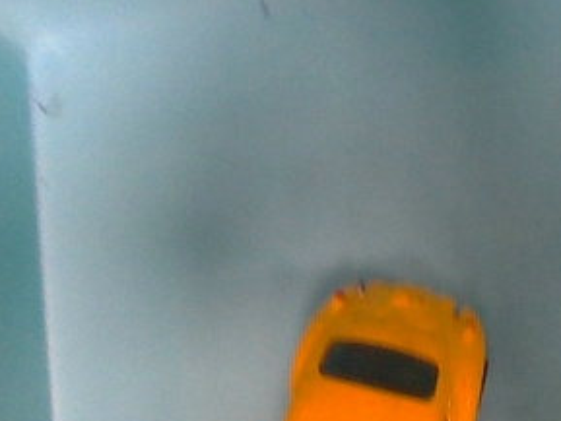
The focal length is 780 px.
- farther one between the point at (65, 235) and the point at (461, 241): The point at (65, 235).
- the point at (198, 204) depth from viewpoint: 8.6 in.
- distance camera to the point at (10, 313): 8.2 in.
